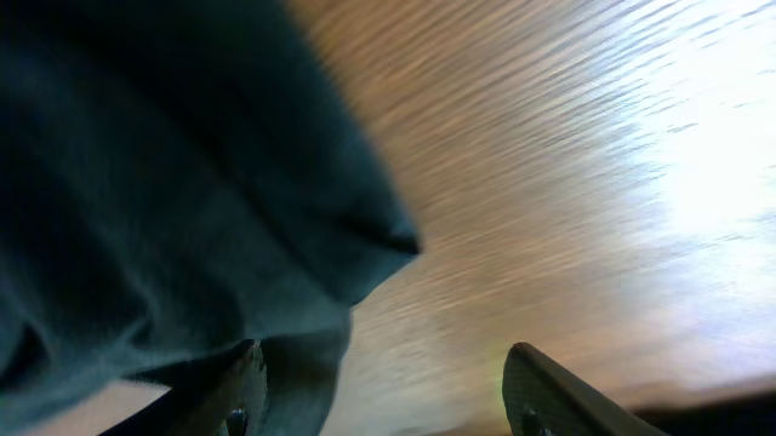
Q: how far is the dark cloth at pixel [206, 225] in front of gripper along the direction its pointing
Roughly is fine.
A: 4 centimetres
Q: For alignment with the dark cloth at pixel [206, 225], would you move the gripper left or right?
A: Left
